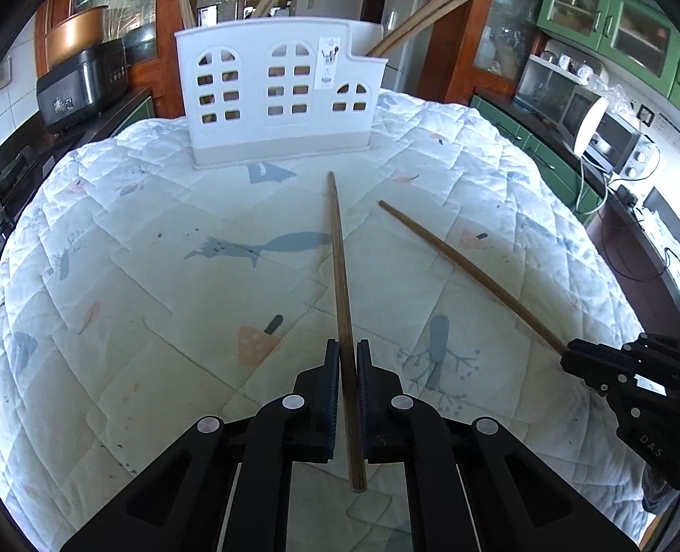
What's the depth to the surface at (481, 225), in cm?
22
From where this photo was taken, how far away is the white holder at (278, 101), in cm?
21
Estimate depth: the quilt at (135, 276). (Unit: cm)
15
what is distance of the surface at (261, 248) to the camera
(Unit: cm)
18
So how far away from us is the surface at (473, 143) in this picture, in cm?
34
